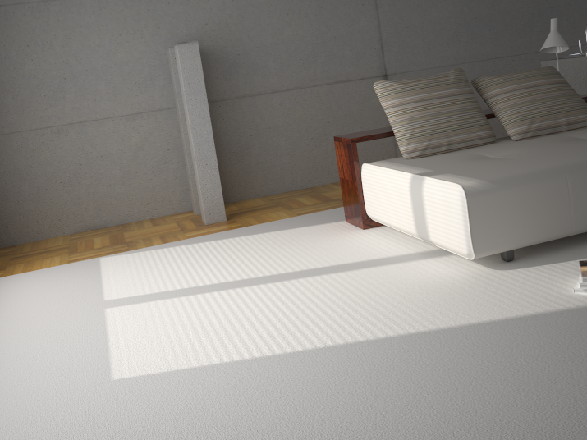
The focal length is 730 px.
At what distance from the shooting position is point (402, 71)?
8.09 metres

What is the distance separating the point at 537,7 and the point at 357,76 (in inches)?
96.8

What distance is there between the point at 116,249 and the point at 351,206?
82.0 inches

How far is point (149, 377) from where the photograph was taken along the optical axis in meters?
3.44

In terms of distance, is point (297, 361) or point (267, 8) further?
point (267, 8)

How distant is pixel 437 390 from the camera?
286 cm

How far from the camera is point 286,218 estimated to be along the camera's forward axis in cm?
651

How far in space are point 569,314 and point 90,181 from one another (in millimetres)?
5227

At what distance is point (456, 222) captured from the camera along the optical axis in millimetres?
4174

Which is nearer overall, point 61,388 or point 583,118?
point 61,388

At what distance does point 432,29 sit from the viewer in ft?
26.6

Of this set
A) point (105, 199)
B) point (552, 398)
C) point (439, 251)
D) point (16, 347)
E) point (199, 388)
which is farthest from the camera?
point (105, 199)

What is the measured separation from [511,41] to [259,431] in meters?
6.89

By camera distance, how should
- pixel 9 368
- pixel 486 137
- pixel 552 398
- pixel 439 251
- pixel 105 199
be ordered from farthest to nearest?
pixel 105 199
pixel 486 137
pixel 439 251
pixel 9 368
pixel 552 398

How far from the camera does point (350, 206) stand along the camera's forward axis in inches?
230

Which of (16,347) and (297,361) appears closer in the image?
(297,361)

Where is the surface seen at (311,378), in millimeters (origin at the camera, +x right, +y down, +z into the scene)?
(78, 663, 3155)

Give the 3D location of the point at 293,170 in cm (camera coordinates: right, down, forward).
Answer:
(0, -54, 791)

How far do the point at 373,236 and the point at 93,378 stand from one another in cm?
247

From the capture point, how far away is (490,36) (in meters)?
8.32

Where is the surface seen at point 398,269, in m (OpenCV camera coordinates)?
(0.64, 0.30, 4.48)

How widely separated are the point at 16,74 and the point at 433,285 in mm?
4849

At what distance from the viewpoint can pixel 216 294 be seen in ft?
15.0
